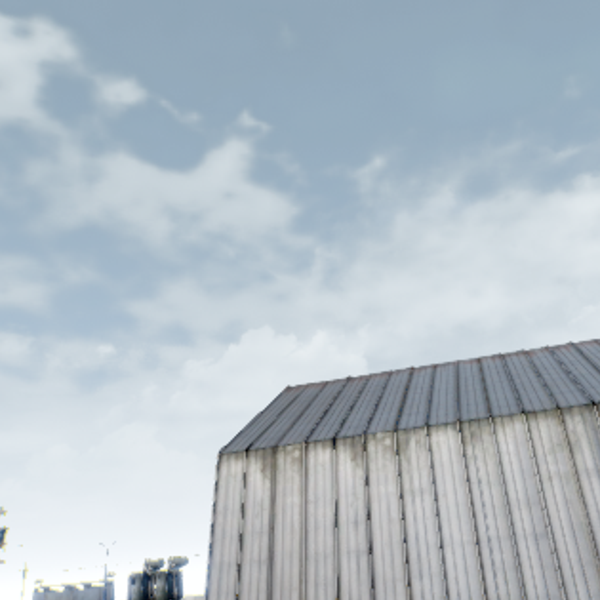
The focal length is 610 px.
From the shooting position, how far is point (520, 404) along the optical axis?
27019 mm

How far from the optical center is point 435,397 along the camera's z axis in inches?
1250

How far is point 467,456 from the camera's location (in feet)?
85.0

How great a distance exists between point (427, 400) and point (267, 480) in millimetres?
9193

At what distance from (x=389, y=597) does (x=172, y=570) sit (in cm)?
3681

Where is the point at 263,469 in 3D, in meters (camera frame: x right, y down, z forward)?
(-1.54, 8.10, 28.74)

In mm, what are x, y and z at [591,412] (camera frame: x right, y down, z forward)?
(12534, 4953, 25185)

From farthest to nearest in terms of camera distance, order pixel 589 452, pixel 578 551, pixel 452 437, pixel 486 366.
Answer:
1. pixel 486 366
2. pixel 452 437
3. pixel 589 452
4. pixel 578 551

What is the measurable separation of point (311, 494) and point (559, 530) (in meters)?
10.4

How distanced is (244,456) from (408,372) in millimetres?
13932

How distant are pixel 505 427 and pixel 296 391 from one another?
56.0 ft

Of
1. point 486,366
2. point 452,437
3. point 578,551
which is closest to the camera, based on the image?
point 578,551

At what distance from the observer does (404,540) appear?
24.8 metres

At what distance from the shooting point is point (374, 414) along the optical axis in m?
31.0

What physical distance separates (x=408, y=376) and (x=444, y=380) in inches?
131

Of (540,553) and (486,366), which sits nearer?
(540,553)

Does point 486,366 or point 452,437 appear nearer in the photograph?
point 452,437

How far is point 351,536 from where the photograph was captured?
2569 centimetres

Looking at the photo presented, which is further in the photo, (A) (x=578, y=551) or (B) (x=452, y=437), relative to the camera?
(B) (x=452, y=437)

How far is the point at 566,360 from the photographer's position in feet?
109

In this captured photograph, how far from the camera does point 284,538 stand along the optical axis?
26596 millimetres

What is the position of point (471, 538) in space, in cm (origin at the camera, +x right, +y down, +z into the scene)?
(699, 970, 2406)

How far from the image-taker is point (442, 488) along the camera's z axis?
25.5m
